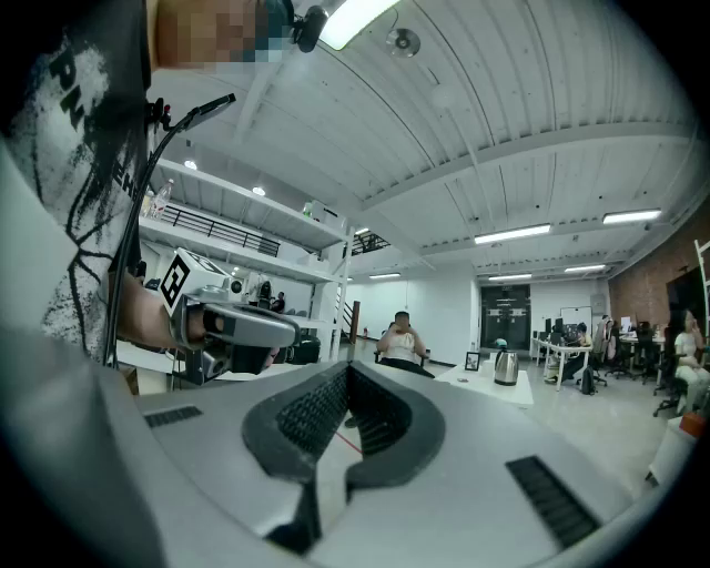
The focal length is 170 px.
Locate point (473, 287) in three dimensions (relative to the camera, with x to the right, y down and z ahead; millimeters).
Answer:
(3325, 225, 4071)

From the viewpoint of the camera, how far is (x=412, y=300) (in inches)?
197.63

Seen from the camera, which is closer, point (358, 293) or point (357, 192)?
point (357, 192)

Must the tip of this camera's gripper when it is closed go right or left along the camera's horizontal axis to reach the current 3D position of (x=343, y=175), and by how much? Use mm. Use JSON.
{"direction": "left", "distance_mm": 138}

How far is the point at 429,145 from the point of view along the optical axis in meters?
1.43

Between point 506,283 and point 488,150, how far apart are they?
550.8 cm

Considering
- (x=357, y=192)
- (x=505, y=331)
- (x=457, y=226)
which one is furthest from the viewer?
(x=505, y=331)

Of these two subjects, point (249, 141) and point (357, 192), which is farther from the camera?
point (357, 192)

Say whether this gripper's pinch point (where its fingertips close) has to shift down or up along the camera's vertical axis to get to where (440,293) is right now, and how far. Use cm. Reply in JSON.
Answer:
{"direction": "down", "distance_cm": 33.5}

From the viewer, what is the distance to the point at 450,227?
285.0 cm

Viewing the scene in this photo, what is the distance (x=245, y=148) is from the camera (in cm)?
157.5

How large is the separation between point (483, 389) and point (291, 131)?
110.71 inches

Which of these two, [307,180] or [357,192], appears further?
[357,192]

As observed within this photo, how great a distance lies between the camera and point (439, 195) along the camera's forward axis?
213.5 centimetres

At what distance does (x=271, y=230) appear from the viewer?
1.58 meters

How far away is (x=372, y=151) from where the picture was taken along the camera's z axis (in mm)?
1647

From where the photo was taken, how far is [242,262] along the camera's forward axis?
1297 millimetres

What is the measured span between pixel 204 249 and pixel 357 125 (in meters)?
1.83

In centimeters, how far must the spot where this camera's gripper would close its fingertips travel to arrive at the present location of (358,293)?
659.5

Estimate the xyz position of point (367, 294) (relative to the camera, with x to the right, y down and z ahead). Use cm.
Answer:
(53.0, 56.5, 634.8)

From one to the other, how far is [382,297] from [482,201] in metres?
4.35

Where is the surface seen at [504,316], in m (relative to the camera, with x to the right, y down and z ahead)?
(5.185, 1.275, 4.532)

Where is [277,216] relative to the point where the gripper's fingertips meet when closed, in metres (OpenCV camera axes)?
(-0.650, -0.598, 1.211)

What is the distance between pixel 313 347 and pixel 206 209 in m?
1.65

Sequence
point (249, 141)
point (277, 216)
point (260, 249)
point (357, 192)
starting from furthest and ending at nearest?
point (260, 249), point (357, 192), point (249, 141), point (277, 216)

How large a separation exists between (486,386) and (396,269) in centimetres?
497.0

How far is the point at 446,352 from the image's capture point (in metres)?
3.93
